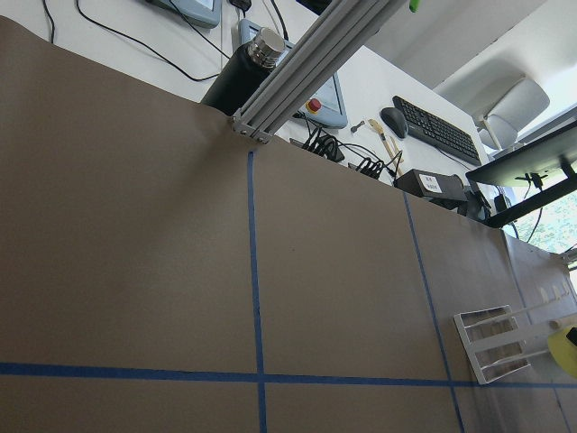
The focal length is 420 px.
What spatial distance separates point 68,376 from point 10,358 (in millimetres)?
52

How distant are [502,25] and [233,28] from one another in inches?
67.77

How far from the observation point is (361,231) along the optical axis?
0.761 meters

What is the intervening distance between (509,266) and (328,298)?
673 millimetres

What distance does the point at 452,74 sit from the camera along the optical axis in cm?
228.9

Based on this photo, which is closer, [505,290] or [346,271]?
[346,271]

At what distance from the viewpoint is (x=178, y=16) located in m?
0.880

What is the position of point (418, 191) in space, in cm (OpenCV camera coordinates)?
(32.8, -6.9, 106.0)

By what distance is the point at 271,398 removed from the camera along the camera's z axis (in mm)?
503

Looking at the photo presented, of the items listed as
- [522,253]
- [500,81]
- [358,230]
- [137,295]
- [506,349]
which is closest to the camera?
[137,295]

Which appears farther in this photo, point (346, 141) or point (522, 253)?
point (522, 253)

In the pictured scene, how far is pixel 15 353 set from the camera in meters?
0.370

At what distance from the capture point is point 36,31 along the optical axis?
656 millimetres

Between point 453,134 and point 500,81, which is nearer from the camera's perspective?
point 453,134

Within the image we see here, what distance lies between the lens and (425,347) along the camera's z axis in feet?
2.382

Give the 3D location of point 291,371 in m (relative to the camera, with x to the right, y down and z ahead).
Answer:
(0.004, 0.195, 0.537)

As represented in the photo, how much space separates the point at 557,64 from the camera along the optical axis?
2.313 meters

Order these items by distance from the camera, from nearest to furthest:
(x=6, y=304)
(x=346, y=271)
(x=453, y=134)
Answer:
(x=6, y=304), (x=346, y=271), (x=453, y=134)

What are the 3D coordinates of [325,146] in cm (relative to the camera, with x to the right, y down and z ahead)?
(7.8, -15.2, 88.0)

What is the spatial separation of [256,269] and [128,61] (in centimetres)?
45.4

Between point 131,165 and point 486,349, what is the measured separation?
2.251 feet

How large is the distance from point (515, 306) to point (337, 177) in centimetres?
57.4

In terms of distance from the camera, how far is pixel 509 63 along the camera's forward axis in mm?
2263
